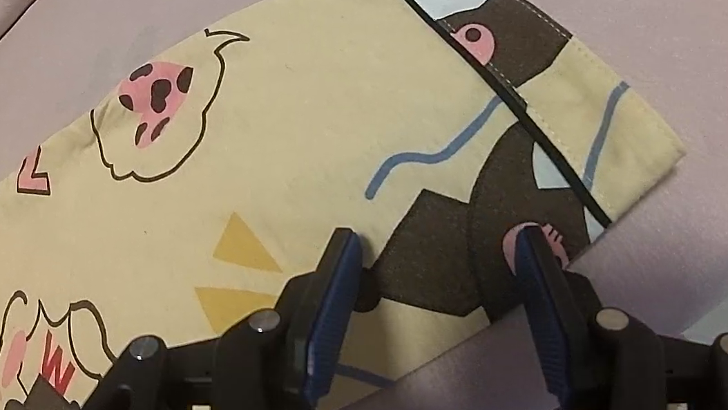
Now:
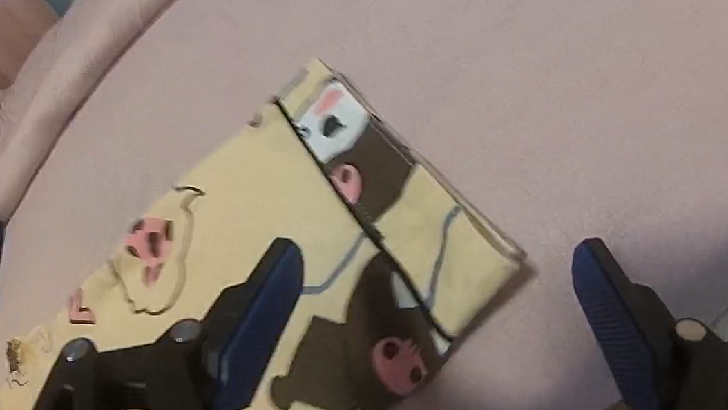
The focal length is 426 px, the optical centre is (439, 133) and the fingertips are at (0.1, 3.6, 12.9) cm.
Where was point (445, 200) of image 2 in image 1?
[610, 75]
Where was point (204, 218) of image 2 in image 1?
[243, 68]
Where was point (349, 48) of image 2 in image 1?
out of view
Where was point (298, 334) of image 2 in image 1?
[397, 213]
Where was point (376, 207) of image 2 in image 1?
[516, 72]
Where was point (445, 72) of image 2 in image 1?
out of view
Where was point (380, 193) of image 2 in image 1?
[523, 59]
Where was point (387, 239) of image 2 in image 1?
[532, 108]
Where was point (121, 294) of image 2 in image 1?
[97, 156]
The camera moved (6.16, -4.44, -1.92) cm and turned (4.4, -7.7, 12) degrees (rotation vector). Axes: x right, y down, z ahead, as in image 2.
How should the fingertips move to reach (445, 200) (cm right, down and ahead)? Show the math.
Match in image 1: (610, 75)
Lens distortion: small
Corrected for the turn = (610, 75) rotated by (-4.4, 7.7, -12) degrees = (664, 63)
Shift in x = 664 − 445 = 219 px
Pixels from centre = 664 − 439 = 225 px
Depth = (focal length × move right − pixels from centre × move ahead) / shift = (426 × 6.16 − 225 × (-1.92)) / 219 = (2624.16 − (-432)) / 219 = 3056.16 / 219 = 14.0 cm
Right of the camera = (x − centre x) × depth / focal length = (445 − 439) × 14.0 / 426 = 0.2 cm
Down from the camera = (y − centre y) × depth / focal length = (200 − 133) × 14.0 / 426 = 2.2 cm
Offset = (right, down, depth) − fingertips = (0.2, 2.2, 14.0) − (0.1, 3.6, 12.9) = (0.1, -1.4, 1.1) cm
Between the fingers? maybe
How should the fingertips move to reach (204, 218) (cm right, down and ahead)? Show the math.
Match in image 1: (243, 68)
Lens distortion: too large to triangulate
Depth by eye ≈ 19.6 cm
Right of the camera ≈ -12.4 cm
Down from the camera ≈ 4.4 cm
Offset = (right, down, depth) − fingertips = (-12.4, 4.4, 19.6) − (0.1, 3.6, 12.9) = (-12.5, 0.8, 6.7) cm
Between the fingers? no
